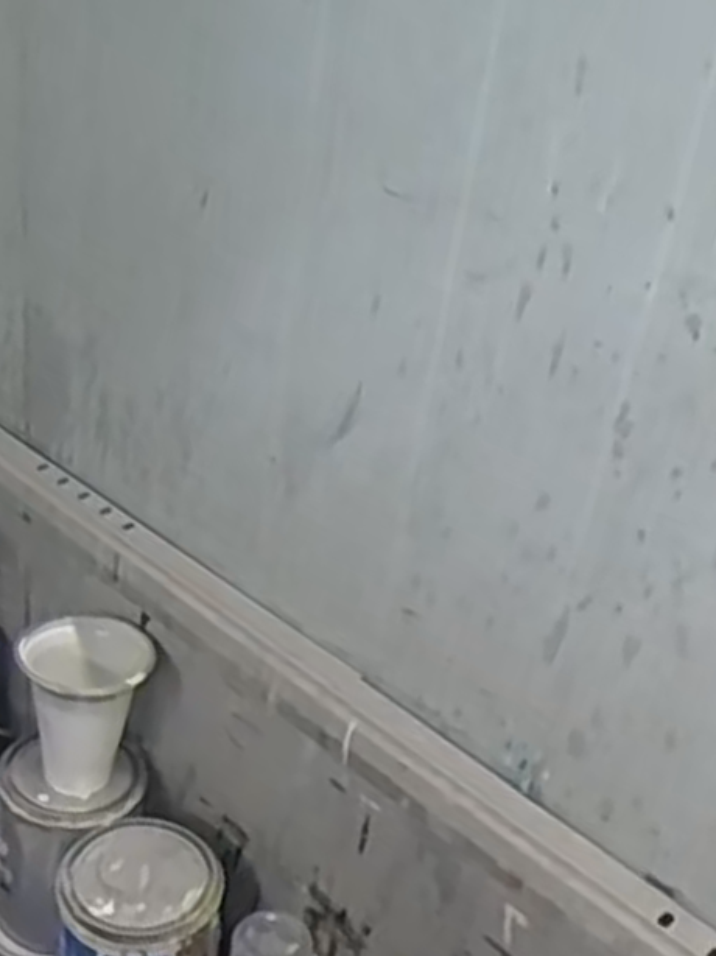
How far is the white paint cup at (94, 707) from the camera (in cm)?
81.0
